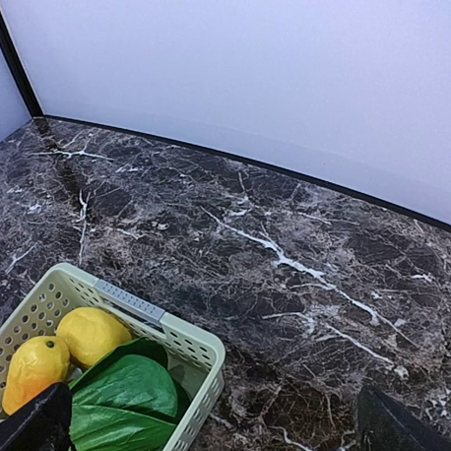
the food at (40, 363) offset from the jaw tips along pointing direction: 4.7 inches
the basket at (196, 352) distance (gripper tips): 7.5 inches
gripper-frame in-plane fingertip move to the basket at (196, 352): Left by 0.6 inches and down by 4.8 inches
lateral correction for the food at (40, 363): Left
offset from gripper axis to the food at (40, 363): Left by 6.0 inches and down by 4.8 inches
